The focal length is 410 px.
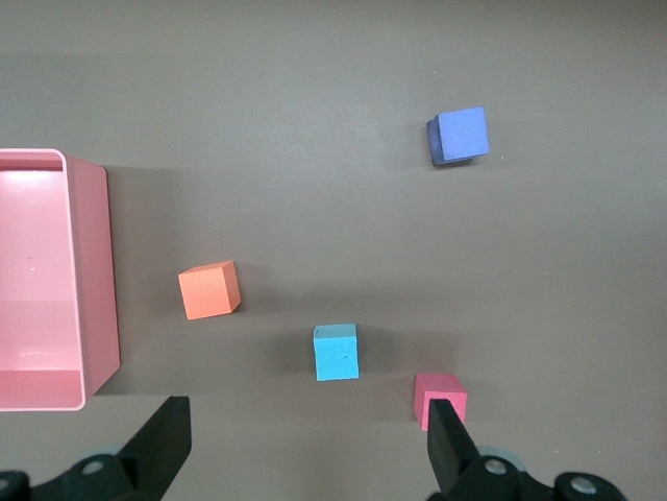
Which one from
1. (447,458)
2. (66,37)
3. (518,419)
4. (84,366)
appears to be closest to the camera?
(447,458)

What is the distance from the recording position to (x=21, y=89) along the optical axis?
55.2cm

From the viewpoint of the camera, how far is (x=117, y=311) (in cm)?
59.3

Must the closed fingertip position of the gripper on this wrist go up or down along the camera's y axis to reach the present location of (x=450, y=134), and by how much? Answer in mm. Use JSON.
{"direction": "up", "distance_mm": 215}

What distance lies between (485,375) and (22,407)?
63.0 centimetres

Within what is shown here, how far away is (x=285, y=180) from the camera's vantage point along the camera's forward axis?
57.1 cm

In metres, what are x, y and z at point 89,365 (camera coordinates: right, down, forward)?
(-0.315, 0.141, 0.509)

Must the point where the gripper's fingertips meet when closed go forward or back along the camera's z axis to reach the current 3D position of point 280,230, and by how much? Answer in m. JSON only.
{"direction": "forward", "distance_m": 0.416}

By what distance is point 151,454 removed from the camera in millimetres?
118

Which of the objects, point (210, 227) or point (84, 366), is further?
point (210, 227)

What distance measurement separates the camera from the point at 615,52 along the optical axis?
55.3cm

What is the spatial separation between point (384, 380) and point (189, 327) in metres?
0.302

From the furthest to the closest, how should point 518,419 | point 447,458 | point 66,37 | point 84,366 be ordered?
point 518,419 → point 66,37 → point 84,366 → point 447,458

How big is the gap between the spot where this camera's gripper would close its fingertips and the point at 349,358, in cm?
38.6

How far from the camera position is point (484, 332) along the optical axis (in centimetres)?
60.3

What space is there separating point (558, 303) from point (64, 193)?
2.406ft

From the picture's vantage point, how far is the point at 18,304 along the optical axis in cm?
58.5

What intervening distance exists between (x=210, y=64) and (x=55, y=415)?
0.572m

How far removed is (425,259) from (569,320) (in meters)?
0.239

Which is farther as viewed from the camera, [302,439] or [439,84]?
[302,439]

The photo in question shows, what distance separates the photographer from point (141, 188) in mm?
570

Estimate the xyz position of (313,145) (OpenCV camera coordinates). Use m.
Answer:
(-0.033, -0.153, 0.565)

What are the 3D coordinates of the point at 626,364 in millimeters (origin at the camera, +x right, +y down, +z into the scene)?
(444, 168, 612)

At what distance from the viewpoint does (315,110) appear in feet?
1.835

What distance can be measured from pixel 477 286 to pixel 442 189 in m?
0.152

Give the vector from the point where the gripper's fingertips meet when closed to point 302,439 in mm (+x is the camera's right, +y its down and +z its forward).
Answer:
(-42, 223, 458)
